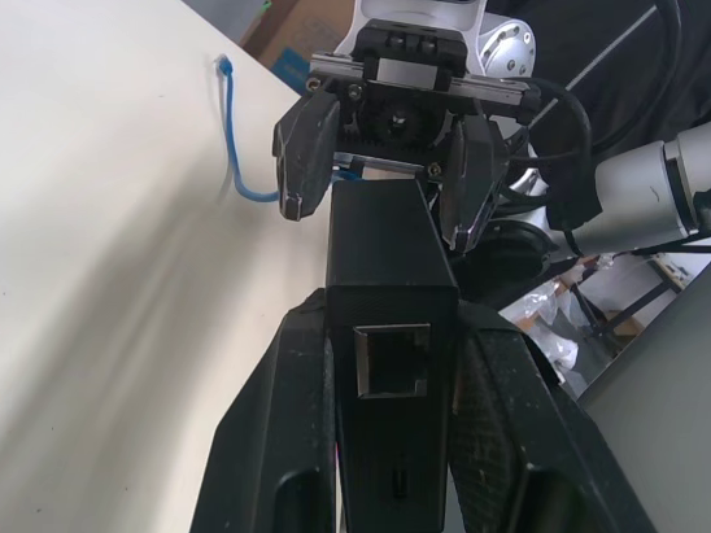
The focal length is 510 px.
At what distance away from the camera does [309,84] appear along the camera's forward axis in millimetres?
183

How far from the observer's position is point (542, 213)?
33.7 centimetres

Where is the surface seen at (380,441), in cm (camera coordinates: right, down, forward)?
(0.4, 3.1, 9.1)

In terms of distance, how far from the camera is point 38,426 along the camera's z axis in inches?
6.98

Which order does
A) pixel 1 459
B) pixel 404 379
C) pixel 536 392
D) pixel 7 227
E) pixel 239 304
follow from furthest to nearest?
1. pixel 239 304
2. pixel 7 227
3. pixel 1 459
4. pixel 404 379
5. pixel 536 392

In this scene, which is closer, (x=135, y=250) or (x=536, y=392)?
(x=536, y=392)

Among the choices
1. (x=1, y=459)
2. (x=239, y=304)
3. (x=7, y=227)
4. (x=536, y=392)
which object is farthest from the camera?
(x=239, y=304)

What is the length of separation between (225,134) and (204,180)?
3.13 inches

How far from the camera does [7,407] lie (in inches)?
6.80

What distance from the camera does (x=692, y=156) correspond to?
29.7 centimetres

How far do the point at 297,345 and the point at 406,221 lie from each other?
3.8 cm

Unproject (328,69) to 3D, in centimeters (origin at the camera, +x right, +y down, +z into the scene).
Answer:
(-1.0, -7.1, 18.2)

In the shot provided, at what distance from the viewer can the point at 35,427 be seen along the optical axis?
0.176m

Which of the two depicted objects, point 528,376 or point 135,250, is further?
point 135,250

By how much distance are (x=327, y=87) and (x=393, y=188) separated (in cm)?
7.3

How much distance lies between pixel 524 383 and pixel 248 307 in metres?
0.247

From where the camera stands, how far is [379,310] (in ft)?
0.270

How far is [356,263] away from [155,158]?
0.931 feet

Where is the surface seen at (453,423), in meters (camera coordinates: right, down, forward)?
(0.017, 0.027, 0.088)

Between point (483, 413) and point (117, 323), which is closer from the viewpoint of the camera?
point (483, 413)

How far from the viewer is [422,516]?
0.323 ft

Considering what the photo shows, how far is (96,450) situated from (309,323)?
0.485 ft

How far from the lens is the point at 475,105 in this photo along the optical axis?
172mm
